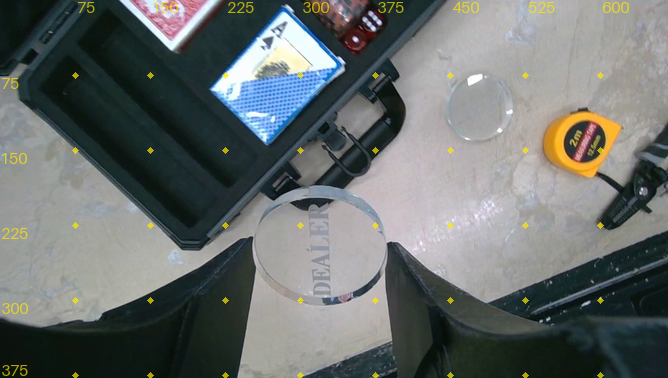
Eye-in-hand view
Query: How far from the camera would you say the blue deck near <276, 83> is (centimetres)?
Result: 27.3
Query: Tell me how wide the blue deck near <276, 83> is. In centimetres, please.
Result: 9.0
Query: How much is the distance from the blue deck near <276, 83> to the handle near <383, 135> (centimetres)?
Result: 11.0
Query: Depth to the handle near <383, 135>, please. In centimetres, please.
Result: 32.0
